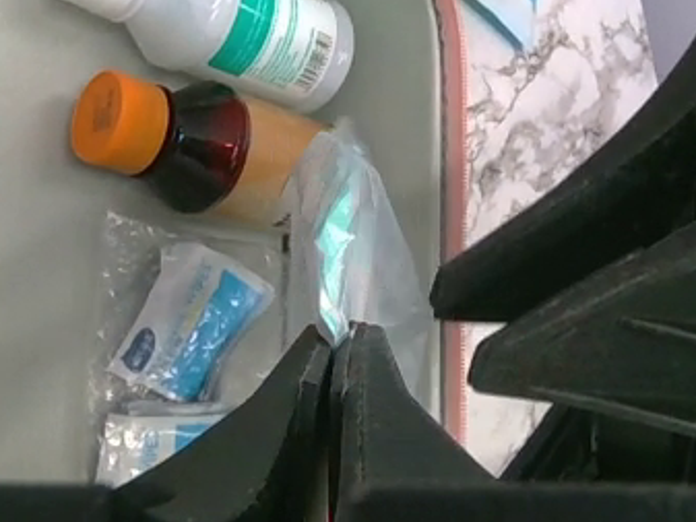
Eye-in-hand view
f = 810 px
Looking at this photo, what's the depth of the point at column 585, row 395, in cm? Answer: 18.7
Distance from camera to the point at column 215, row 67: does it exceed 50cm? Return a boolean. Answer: False
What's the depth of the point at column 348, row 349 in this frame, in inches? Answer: 5.1
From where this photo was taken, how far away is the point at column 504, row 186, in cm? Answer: 47.2
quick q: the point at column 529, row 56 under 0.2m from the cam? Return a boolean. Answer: False
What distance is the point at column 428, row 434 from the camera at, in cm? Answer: 9.3
